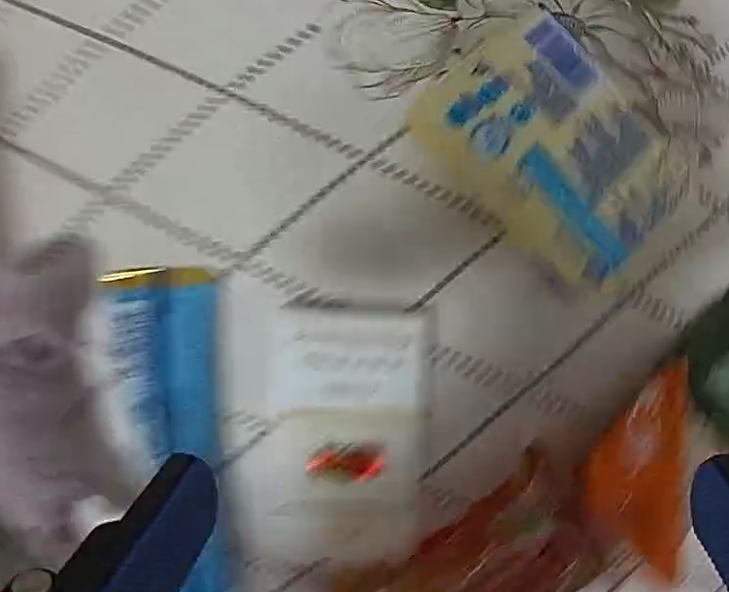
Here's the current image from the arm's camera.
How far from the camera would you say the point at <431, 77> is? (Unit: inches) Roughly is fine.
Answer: 10 inches.
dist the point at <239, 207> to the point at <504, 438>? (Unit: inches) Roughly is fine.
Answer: 6 inches.
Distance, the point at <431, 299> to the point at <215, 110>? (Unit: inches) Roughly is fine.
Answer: 5 inches.
